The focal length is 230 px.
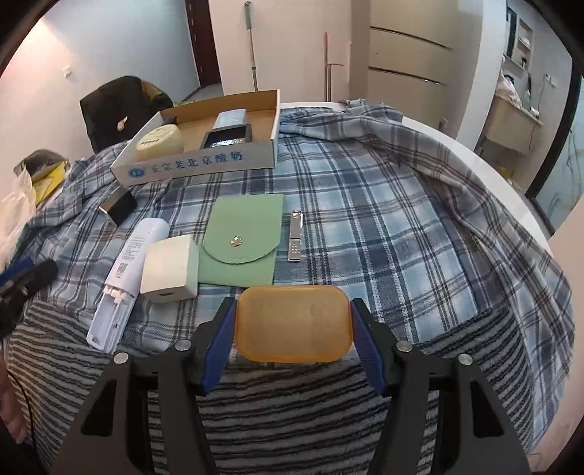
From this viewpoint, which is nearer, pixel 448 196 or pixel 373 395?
pixel 373 395

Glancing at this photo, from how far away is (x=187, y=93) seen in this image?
2861mm

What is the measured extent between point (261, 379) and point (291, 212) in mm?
140

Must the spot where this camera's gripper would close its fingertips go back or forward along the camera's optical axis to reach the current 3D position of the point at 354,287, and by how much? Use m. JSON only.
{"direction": "forward", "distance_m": 0.032}

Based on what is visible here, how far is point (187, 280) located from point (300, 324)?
0.090 m

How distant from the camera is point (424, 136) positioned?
0.676 feet

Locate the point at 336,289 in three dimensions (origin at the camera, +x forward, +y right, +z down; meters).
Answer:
(0.114, 0.024, 0.024)

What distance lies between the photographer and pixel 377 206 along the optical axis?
21.1 cm

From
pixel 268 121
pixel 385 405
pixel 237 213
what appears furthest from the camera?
pixel 268 121

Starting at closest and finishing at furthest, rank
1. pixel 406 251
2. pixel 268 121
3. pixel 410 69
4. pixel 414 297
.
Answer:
1. pixel 414 297
2. pixel 406 251
3. pixel 268 121
4. pixel 410 69

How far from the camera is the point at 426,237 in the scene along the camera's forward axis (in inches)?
7.26

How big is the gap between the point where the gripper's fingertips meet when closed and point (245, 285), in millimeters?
50

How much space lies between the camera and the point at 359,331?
9.2 cm

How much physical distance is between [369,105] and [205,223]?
0.318 meters

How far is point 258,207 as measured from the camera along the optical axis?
203mm

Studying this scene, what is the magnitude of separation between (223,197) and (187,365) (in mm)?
179

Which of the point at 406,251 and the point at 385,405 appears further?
the point at 406,251

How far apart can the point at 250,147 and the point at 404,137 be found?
0.183 meters

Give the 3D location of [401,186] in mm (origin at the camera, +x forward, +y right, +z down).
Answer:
(226, 125, -65)

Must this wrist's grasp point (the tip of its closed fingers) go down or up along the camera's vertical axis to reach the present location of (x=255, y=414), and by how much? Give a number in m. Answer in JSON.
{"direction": "down", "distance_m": 0.054}

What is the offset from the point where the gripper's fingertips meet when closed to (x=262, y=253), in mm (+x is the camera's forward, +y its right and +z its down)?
(47, -24, -29)

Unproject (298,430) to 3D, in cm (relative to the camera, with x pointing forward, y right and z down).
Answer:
(8.5, 0.4, 9.5)

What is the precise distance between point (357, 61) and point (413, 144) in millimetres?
1282

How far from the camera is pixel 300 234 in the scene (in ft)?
0.613

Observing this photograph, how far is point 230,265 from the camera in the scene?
17.4cm

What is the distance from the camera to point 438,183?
21.0cm
